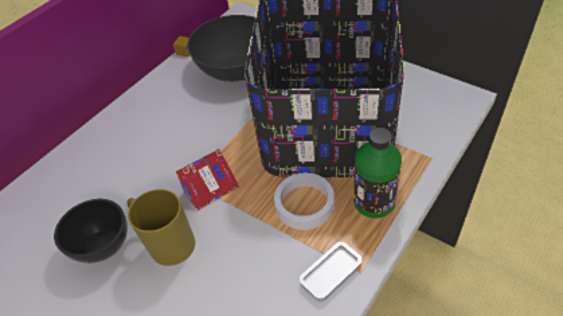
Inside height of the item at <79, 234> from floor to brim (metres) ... 0.049 meters
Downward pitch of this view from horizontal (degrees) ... 49 degrees
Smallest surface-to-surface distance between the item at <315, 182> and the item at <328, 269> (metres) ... 0.048 meters
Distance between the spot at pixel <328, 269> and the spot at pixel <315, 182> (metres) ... 0.156 meters
